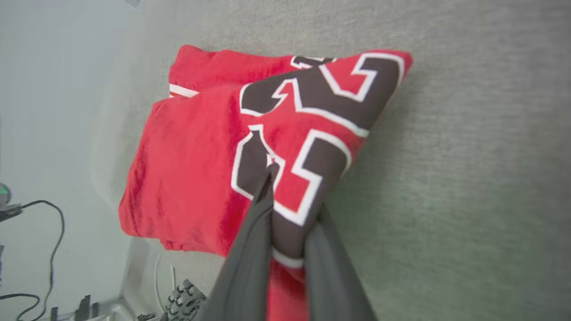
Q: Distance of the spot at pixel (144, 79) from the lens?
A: 31.2 centimeters
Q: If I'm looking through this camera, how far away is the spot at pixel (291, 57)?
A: 14.6 centimeters
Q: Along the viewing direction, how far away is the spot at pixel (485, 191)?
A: 8.8 centimeters
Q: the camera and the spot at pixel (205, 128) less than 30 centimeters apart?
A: yes
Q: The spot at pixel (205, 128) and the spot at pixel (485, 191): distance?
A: 15.7 centimeters
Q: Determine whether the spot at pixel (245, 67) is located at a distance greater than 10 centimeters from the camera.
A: yes
